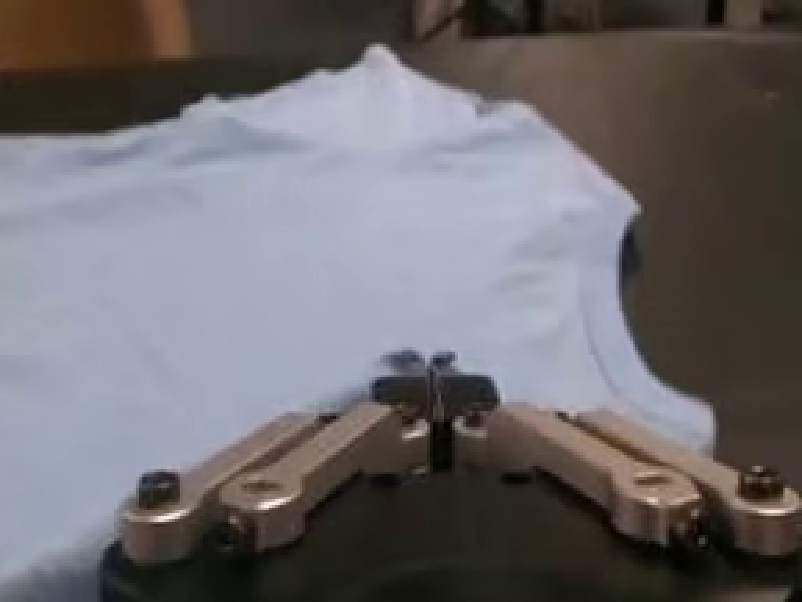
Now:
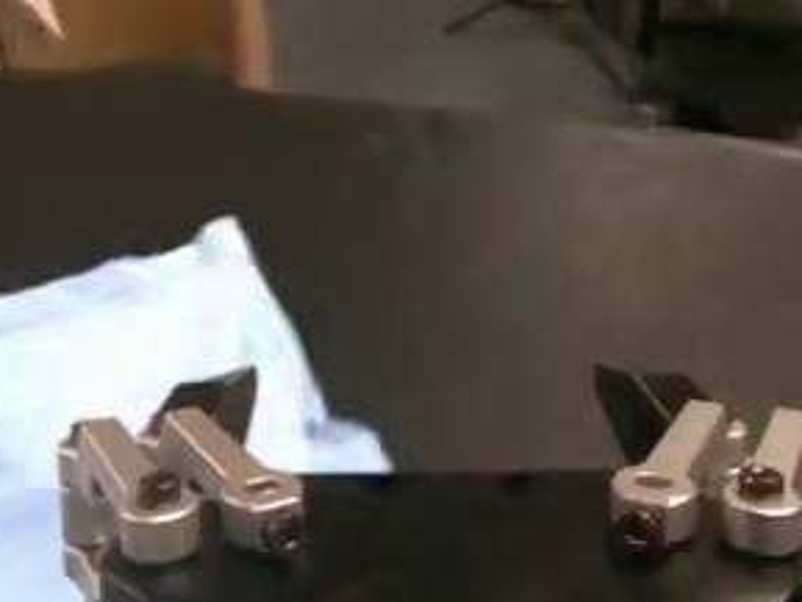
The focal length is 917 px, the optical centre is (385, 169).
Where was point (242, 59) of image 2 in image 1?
hidden
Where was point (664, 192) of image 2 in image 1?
[566, 65]
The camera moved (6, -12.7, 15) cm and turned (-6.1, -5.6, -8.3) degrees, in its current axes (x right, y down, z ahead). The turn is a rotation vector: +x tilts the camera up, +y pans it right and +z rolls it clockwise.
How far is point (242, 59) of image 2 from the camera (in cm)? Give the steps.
In image 1: hidden, so can't triangulate
Estimated depth ~ 168.2 cm
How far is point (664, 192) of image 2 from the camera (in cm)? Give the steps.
In image 1: (566, 65)
Lens distortion: small
With the camera's turn undone = (566, 65) rotated by (6.1, 5.6, 8.3) degrees = (686, -4)
Shift in y = -4 - 192 = -196 px
Pixels from centre = -4 - 169 = -173 px
Depth = (focal length * move down - pixels from centre * move ahead) / shift = (917 * (-12.7) - (-173) * 15) / (-196) = (-11645.9 - (-2595)) / (-196) = -9050.9 / (-196) = 46.2 cm
